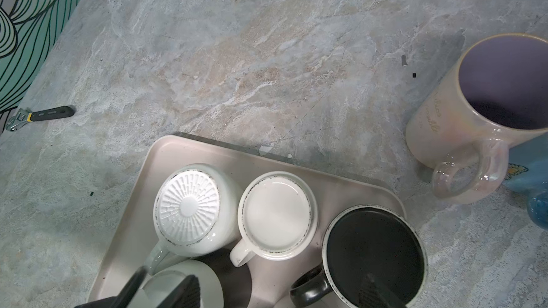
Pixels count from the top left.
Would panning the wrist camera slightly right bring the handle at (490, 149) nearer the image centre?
yes
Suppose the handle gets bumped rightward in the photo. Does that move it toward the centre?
no
